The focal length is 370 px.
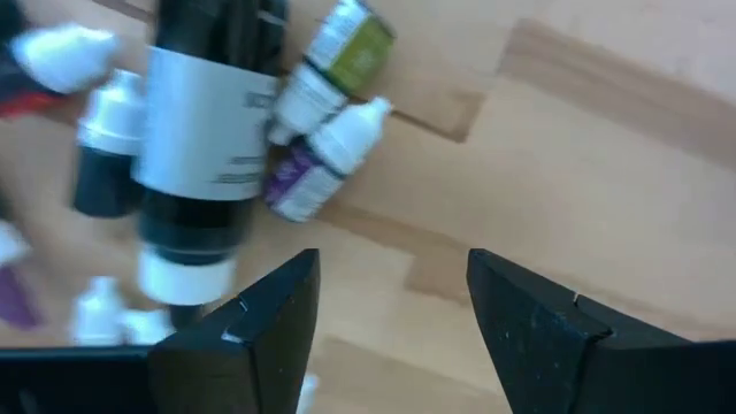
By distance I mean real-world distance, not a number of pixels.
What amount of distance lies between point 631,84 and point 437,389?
5.19 inches

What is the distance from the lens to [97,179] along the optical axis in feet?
0.394

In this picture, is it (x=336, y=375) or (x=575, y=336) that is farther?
(x=336, y=375)

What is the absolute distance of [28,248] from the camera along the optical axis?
0.146 m

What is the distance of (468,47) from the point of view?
0.393 ft

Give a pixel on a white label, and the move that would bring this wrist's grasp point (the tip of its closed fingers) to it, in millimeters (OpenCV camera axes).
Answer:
[206, 127], offset (-53, -40, -11)

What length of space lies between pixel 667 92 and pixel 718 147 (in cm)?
2.7

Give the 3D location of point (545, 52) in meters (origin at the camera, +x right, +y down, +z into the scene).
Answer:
(0.057, -0.049, 0.119)

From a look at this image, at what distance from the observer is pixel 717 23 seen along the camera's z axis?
11.5cm

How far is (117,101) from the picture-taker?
4.57 inches

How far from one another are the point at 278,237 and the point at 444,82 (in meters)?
0.080

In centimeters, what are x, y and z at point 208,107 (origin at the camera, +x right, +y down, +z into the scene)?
(-4.1, -2.6, 9.7)

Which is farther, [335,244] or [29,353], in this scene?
[335,244]

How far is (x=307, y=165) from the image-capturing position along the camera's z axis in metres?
0.114

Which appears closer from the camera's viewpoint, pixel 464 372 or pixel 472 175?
pixel 472 175

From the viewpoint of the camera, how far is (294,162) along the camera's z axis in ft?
0.378

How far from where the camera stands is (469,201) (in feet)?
0.436

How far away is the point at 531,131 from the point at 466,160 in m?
0.023
